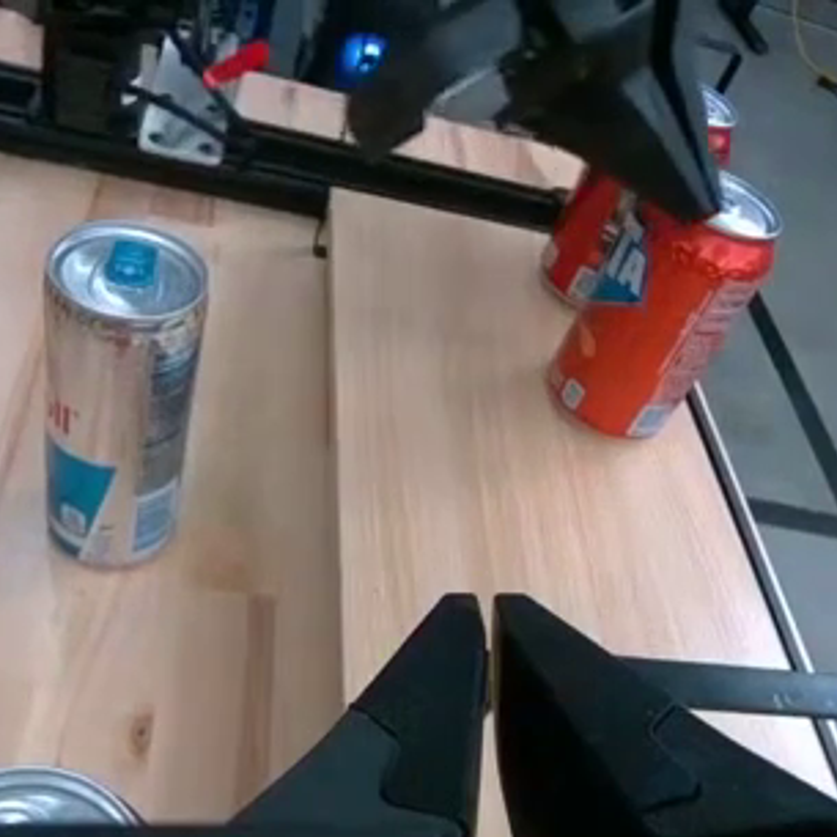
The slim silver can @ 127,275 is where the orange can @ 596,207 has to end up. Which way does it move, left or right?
Left.

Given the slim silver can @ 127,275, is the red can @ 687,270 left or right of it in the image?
Right.

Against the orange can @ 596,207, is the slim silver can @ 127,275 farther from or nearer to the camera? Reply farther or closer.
Closer.

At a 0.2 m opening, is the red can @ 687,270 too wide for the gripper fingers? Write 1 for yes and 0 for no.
0

